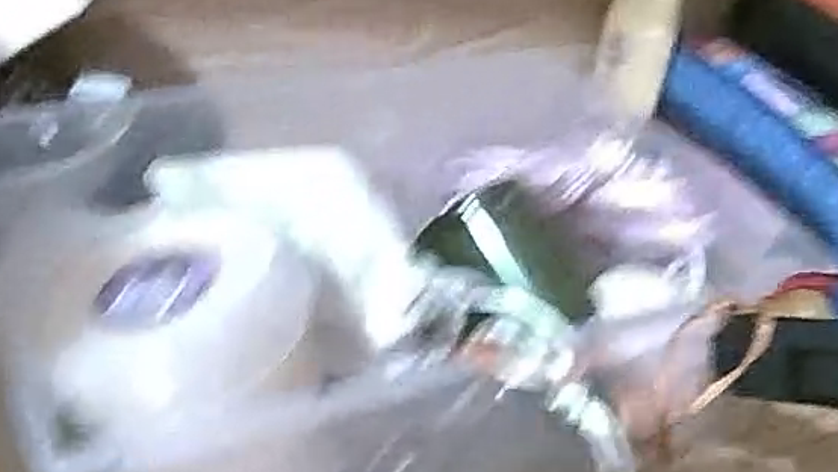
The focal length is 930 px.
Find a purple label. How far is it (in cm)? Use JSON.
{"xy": [145, 291], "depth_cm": 20.7}
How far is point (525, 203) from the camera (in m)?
0.287
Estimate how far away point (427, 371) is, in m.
0.205
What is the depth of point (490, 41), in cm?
45.6
